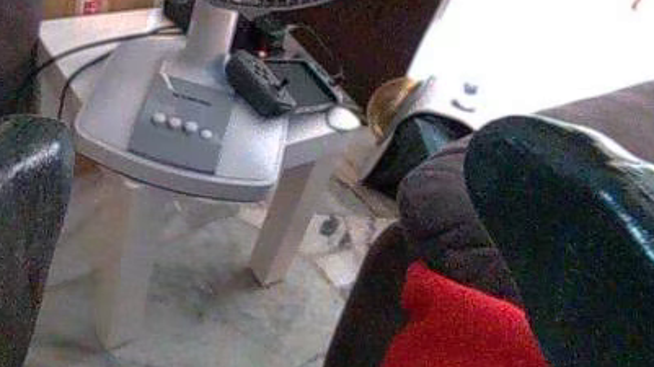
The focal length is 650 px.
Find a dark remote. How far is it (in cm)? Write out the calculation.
Position in the image: (251, 79)
Edge pixels: (232, 58), (287, 114)
Apparent size = √((287 − 232)² + (114 − 58)²) = 78 px
Physical size ≈ 9.6 cm
Depth = focal length × physical size / apparent size = 650 × 9.6 / 78 = 80.0 cm
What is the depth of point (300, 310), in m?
1.063
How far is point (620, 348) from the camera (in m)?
0.069
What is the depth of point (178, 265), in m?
1.082
